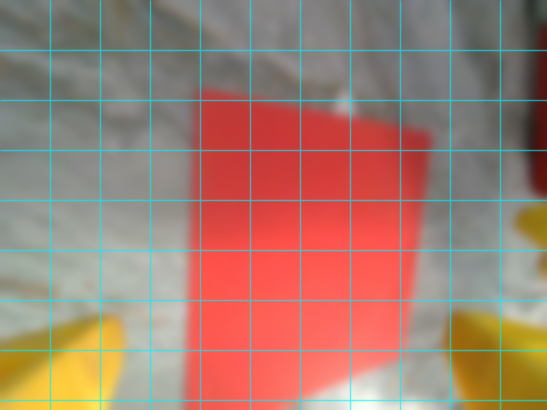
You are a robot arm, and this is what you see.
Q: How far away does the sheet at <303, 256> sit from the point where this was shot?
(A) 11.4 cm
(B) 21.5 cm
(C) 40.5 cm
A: (B) 21.5 cm
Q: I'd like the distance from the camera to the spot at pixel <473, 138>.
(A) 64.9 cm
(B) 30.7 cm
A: (B) 30.7 cm
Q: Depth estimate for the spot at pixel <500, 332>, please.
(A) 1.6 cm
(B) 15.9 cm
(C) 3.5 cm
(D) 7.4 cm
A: (D) 7.4 cm
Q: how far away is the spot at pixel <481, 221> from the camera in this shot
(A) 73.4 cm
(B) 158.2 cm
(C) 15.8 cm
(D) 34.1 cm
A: (D) 34.1 cm
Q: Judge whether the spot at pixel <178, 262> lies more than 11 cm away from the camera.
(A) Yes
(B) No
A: (A) Yes
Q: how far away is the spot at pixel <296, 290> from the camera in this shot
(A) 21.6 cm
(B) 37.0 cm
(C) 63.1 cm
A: (A) 21.6 cm
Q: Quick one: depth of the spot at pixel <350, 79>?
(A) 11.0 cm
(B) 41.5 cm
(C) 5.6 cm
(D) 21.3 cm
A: (D) 21.3 cm
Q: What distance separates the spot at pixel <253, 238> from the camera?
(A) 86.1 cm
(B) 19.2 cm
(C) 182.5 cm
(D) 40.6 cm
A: (B) 19.2 cm
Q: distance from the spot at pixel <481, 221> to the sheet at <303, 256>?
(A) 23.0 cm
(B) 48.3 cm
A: (A) 23.0 cm
